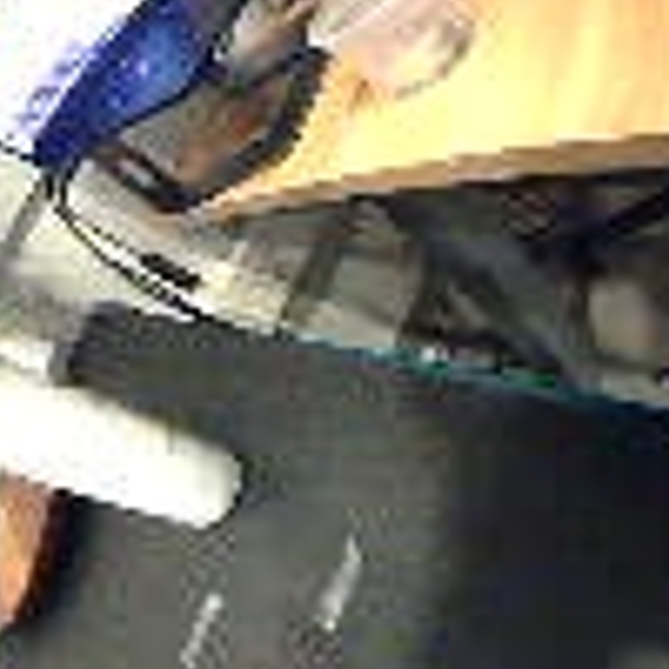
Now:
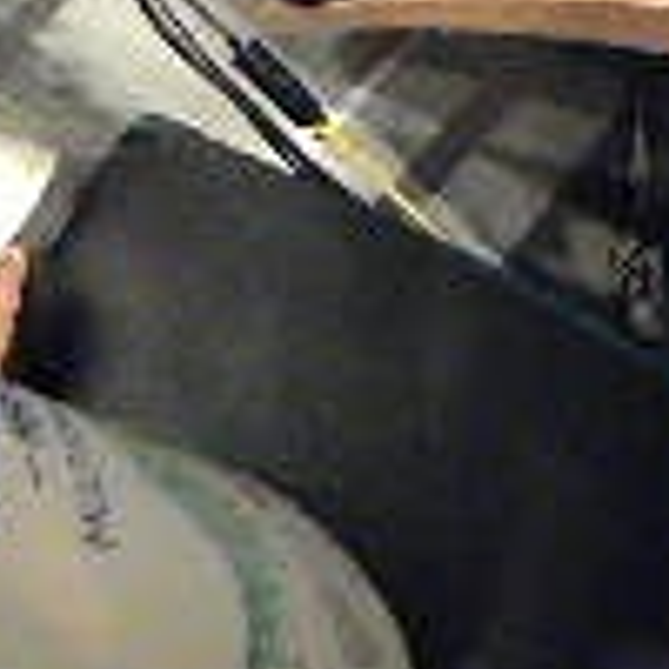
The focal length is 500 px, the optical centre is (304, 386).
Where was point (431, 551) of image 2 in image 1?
[241, 432]
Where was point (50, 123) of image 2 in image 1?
[39, 321]
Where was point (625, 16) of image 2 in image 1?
[328, 187]
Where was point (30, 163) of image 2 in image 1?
[31, 350]
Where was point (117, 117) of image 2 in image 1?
[81, 307]
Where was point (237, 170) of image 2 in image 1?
[164, 329]
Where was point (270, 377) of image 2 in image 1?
[188, 407]
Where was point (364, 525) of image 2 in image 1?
[223, 437]
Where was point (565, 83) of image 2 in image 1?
hidden
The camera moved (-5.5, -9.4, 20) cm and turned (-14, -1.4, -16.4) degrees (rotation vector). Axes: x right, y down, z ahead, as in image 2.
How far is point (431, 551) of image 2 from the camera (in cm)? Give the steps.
Match in image 1: (241, 432)
Lens distortion: too large to triangulate
Estimated depth ≈ 10.7 cm
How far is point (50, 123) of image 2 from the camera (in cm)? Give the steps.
Match in image 1: (39, 321)
Lens distortion: too large to triangulate
Estimated depth ≈ 44.6 cm
